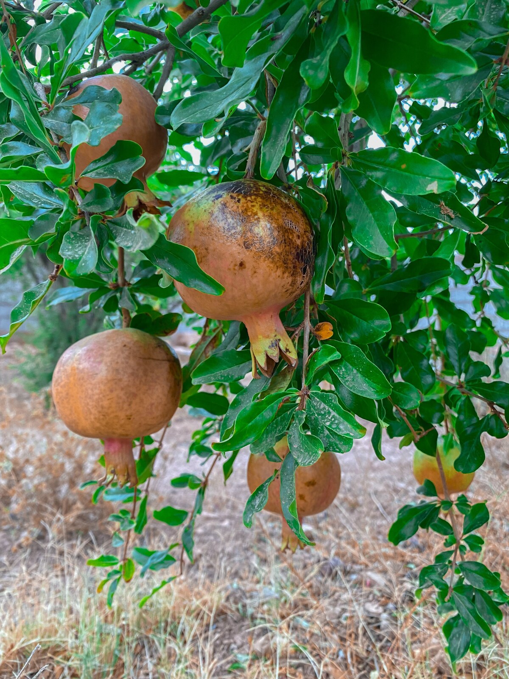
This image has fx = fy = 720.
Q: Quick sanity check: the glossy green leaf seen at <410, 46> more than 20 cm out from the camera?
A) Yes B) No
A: A)
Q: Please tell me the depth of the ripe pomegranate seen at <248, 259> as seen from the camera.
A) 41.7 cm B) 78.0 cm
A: A)
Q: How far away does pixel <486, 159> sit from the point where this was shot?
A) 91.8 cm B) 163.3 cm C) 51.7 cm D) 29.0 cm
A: C)
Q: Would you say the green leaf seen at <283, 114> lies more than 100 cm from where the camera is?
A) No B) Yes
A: A)
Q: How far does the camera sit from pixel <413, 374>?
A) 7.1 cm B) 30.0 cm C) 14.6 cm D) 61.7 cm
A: D)
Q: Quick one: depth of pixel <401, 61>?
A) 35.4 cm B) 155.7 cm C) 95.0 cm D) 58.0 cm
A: A)
